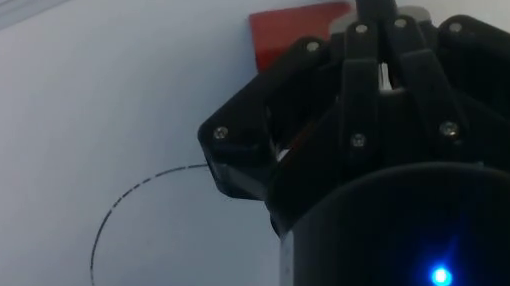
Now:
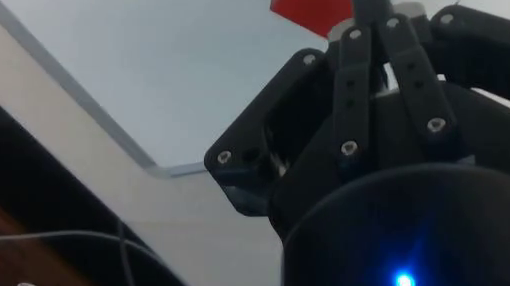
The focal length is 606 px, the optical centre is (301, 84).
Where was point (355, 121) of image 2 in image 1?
moved
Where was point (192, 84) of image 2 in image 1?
out of view
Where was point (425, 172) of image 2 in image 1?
on the gripper
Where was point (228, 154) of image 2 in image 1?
moved
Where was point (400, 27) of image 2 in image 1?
moved
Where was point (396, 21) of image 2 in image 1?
moved
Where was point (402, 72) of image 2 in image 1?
moved
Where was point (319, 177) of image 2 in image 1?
moved
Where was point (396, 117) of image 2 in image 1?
moved
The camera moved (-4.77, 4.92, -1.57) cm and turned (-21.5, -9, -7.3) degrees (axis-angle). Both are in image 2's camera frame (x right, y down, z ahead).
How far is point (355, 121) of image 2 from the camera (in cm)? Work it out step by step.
In image 1: it moved, so can't triangulate
Depth: about 14.1 cm
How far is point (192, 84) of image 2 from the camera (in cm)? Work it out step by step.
In image 1: out of view, so can't triangulate
Depth: about 50.5 cm
